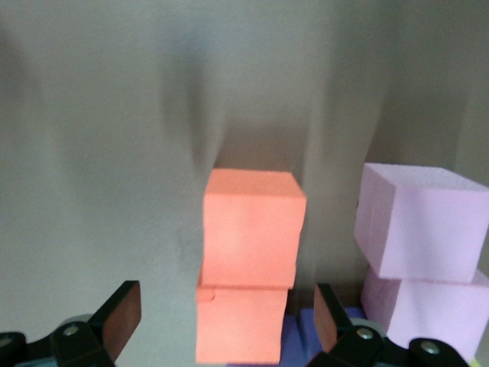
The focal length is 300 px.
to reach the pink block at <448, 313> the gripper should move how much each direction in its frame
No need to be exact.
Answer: right 14 centimeters, down 2 centimeters and forward 3 centimeters
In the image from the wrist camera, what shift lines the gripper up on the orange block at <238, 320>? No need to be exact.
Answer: right 0 centimeters and down 3 centimeters
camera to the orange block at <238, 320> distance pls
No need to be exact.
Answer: approximately 19 centimeters
